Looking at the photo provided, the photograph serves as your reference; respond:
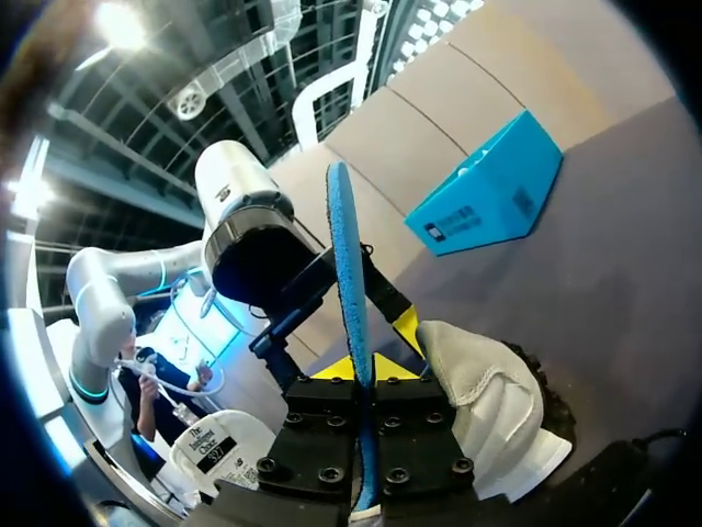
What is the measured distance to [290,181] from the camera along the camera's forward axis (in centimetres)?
159.6

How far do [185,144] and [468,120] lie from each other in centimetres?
523.8

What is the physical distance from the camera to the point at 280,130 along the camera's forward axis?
486.0 cm

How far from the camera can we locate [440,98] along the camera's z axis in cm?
153.9

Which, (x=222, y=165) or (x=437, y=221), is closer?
(x=222, y=165)

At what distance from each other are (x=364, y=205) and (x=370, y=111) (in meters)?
0.89

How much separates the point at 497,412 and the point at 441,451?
0.152ft

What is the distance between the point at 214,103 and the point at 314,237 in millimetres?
4602

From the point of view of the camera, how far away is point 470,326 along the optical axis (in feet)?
0.90

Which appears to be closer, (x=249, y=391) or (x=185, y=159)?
(x=249, y=391)

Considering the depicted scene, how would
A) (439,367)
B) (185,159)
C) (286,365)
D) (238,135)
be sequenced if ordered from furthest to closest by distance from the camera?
(238,135) > (185,159) > (286,365) > (439,367)

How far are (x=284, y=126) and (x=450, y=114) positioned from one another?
4914mm

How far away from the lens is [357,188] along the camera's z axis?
6.040 ft

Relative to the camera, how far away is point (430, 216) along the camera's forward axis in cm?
50.9

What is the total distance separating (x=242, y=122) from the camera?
12.579ft

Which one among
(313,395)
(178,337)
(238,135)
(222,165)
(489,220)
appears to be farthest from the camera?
(238,135)

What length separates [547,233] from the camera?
255mm

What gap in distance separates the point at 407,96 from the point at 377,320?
1966 mm

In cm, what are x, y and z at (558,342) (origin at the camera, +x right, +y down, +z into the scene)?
(16.4, 6.1, 13.9)

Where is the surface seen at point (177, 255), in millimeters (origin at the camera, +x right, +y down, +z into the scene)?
(-485, -38, 445)

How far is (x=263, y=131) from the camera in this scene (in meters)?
4.53

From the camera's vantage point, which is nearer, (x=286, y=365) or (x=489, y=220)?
(x=286, y=365)

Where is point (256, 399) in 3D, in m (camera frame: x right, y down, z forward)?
(-0.975, 1.140, 1.643)
